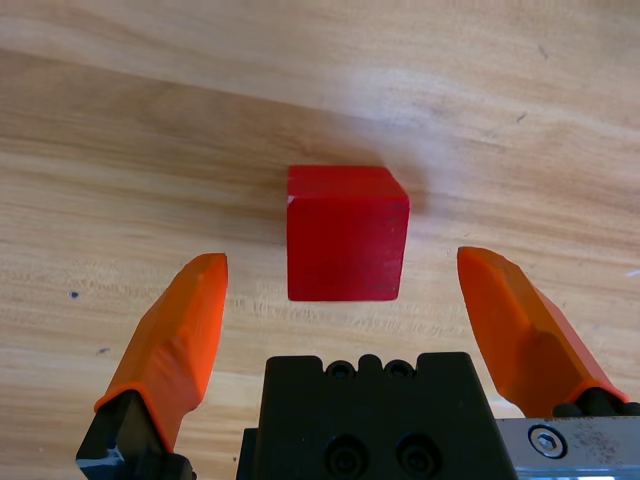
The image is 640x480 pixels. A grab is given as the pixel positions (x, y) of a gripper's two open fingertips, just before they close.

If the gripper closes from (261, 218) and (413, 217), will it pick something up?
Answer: Yes

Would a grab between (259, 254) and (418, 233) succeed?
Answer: Yes

